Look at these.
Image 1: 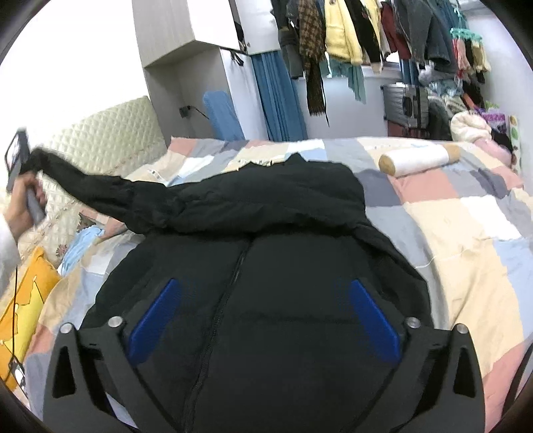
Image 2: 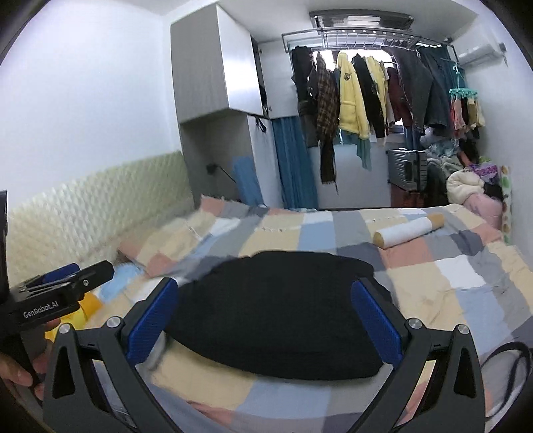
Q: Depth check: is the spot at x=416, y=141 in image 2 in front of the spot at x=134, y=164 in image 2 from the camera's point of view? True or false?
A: False.
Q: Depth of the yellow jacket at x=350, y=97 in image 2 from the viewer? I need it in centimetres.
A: 119.6
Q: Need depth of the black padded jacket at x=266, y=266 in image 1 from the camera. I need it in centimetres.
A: 28.7
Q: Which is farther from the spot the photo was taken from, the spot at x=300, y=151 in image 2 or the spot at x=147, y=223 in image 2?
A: spot at x=300, y=151 in image 2
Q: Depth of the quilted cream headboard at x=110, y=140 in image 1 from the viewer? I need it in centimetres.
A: 83.9
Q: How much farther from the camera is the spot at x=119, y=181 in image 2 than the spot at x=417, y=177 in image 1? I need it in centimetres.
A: 46.9
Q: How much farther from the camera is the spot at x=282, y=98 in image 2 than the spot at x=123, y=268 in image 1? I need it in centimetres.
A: 172.3
